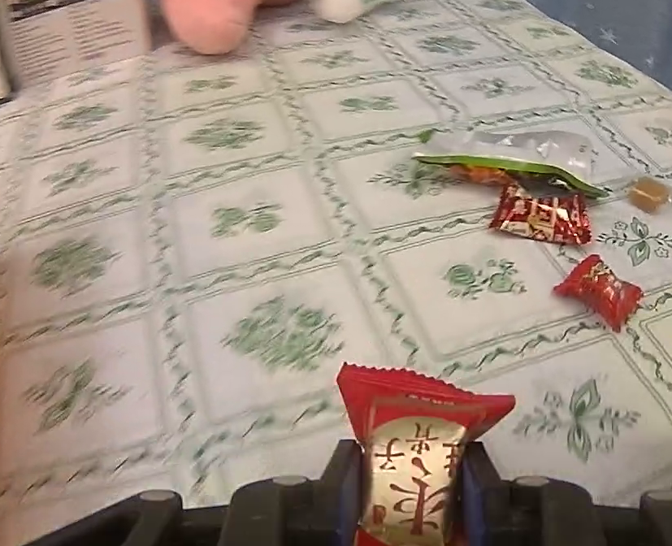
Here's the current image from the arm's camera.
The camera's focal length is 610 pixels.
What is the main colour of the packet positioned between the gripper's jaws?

The packet is mainly red, with a gold panel.

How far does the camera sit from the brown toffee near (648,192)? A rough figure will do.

roughly 32 centimeters

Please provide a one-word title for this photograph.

Sweets

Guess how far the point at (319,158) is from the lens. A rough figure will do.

roughly 37 centimeters

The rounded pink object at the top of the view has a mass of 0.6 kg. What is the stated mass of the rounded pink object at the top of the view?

0.6 kg

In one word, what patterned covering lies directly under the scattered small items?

Tablecloth

